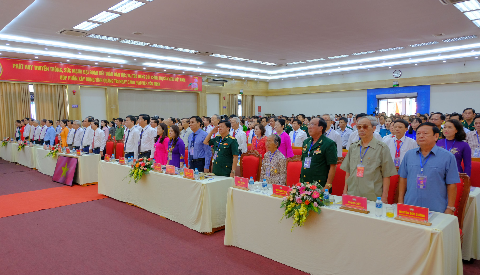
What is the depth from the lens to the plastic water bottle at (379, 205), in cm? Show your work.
Opposite edges: (379, 196), (378, 216)
True span across the line of sight: about 15.7 cm
Apparent span = sqrt((379 - 378)^2 + (216 - 196)^2) = 20 px
Focal length: about 290 px
Distance from the camera = focal length * true span / apparent span = 290 * 15.7 / 20 = 227.7 cm
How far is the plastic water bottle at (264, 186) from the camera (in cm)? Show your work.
Opposite edges: (264, 178), (264, 193)
True span across the line of sight: about 16.1 cm
Apparent span = 193 - 178 = 15 px
Distance from the camera = focal length * true span / apparent span = 290 * 16.1 / 15 = 311.3 cm
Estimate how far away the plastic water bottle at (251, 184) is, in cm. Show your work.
Opposite edges: (251, 176), (251, 191)
True span across the line of sight: about 16.0 cm
Apparent span = 191 - 176 = 15 px
Distance from the camera = focal length * true span / apparent span = 290 * 16.0 / 15 = 309.3 cm
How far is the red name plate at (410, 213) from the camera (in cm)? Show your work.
Opposite edges: (397, 209), (428, 215)
True span across the line of sight: about 22.6 cm
Apparent span = sqrt((428 - 397)^2 + (215 - 209)^2) = 32 px
Distance from the camera = focal length * true span / apparent span = 290 * 22.6 / 32 = 204.8 cm
